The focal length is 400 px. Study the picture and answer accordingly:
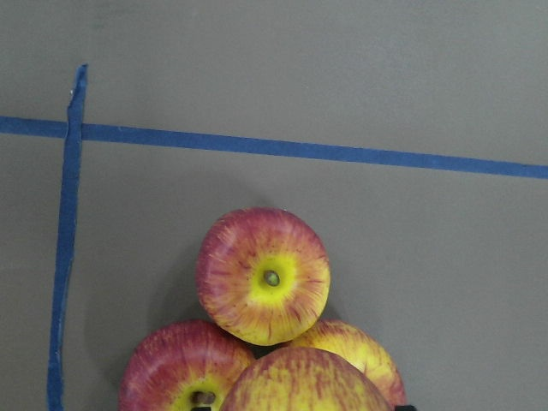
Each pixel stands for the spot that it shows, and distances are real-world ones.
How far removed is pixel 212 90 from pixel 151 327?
14.6cm

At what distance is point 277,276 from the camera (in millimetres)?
188

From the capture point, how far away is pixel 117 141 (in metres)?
0.233

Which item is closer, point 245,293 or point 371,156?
point 245,293

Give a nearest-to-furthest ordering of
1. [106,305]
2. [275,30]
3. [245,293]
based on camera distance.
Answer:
[245,293] < [106,305] < [275,30]

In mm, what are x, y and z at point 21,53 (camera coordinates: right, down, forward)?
(-145, -89, 227)

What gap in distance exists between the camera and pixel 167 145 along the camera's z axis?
0.781ft

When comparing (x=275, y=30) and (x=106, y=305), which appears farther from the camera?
(x=275, y=30)

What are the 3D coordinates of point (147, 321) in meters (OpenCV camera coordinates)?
(-0.074, 0.066, 0.233)

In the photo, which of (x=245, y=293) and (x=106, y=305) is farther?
(x=106, y=305)

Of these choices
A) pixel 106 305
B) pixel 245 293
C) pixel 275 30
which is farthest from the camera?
pixel 275 30

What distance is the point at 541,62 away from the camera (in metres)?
0.279

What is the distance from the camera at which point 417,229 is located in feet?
0.854

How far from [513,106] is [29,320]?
0.334m

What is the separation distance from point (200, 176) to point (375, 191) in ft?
0.364

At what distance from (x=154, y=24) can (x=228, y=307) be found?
0.174m

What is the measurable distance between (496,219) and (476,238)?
20 millimetres

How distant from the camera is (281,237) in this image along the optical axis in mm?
187

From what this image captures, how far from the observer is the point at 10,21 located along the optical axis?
0.227m

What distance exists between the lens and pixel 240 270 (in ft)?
0.601

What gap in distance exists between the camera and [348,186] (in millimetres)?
254

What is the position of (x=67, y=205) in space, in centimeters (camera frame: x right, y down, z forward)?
(-11.8, -0.1, 22.8)

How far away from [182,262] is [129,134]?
8.1 cm
